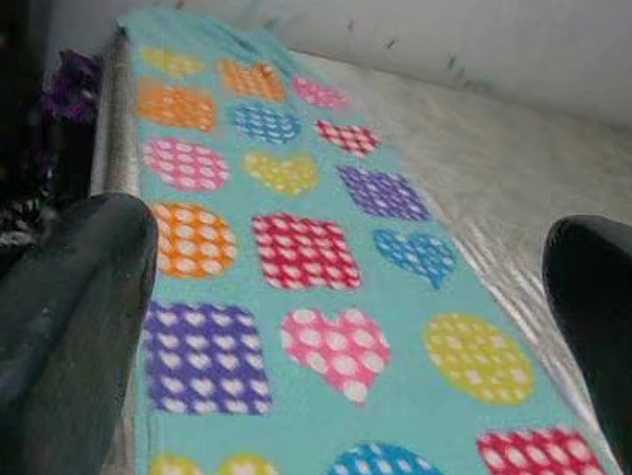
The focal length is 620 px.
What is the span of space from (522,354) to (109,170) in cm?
56.5

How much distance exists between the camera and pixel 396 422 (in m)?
0.589

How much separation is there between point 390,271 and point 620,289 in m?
0.704

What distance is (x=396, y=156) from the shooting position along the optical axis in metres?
1.090

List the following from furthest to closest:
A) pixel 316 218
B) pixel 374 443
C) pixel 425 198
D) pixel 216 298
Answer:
pixel 425 198
pixel 316 218
pixel 216 298
pixel 374 443

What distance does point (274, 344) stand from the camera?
2.031 feet

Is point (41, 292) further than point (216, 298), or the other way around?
point (216, 298)

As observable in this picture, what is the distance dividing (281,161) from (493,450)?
1.641 ft

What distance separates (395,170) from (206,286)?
1.584 ft

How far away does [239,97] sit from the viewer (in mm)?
1042

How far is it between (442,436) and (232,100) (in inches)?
25.69

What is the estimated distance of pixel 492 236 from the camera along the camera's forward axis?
955 millimetres

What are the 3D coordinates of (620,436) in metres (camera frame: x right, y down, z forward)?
(0.040, 0.026, 0.083)

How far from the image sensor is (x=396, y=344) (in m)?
0.678

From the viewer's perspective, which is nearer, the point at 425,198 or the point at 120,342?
the point at 120,342

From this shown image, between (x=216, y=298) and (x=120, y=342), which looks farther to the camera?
(x=216, y=298)

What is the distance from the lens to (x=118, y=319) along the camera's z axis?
8.4 cm

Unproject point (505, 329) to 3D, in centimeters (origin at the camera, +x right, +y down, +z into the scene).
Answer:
(23.3, 11.1, 76.3)

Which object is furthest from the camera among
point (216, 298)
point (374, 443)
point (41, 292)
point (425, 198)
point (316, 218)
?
point (425, 198)

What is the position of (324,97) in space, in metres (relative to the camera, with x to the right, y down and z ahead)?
(0.017, -0.272, 1.178)

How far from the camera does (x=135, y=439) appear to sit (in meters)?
0.484

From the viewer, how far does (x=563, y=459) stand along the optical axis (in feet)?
2.036

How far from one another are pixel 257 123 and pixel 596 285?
930mm
